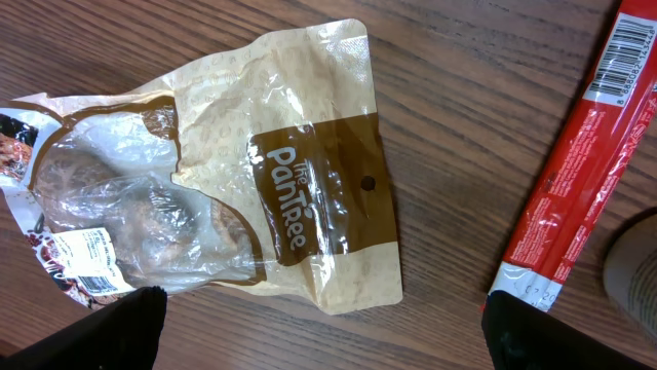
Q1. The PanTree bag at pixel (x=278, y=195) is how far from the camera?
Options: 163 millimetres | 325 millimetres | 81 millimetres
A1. 163 millimetres

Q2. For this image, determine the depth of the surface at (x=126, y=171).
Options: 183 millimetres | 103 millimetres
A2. 183 millimetres

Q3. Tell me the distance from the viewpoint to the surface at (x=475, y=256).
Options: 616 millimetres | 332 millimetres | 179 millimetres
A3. 179 millimetres

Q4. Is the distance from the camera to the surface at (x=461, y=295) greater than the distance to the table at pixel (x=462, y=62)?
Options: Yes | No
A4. Yes

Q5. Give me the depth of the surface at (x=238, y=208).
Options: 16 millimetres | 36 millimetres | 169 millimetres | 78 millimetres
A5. 169 millimetres

